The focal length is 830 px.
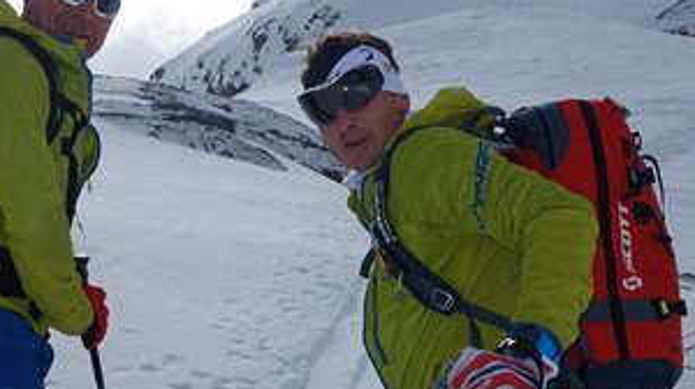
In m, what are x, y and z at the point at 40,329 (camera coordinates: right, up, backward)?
(-0.97, -0.43, -2.53)

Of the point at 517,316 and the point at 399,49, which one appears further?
the point at 399,49

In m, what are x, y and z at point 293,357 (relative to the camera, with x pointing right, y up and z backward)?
(-0.48, -1.45, -7.37)

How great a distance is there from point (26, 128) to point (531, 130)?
1.40 meters

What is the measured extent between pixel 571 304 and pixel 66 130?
1.53 metres

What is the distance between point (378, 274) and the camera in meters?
2.61

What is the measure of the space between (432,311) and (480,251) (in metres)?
0.21

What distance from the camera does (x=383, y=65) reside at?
2.60m

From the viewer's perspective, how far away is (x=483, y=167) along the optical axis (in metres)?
2.18

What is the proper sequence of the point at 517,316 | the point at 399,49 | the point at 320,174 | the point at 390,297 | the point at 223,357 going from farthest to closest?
the point at 399,49 > the point at 320,174 > the point at 223,357 > the point at 390,297 > the point at 517,316

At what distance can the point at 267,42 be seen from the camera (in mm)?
76438

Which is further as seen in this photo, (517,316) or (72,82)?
(72,82)

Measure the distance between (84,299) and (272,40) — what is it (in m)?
75.2

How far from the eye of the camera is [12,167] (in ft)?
7.27

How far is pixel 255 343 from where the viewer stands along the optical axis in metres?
7.52

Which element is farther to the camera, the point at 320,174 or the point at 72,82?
the point at 320,174

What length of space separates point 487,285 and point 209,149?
20227 mm

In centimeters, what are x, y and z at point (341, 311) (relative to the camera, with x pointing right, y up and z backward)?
(-7, -129, -927)

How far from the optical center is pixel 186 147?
21716mm

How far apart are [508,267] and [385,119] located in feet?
1.97

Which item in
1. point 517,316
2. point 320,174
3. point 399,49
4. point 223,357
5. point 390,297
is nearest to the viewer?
point 517,316

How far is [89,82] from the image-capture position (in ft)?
8.76

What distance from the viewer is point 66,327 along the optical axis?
2.47m
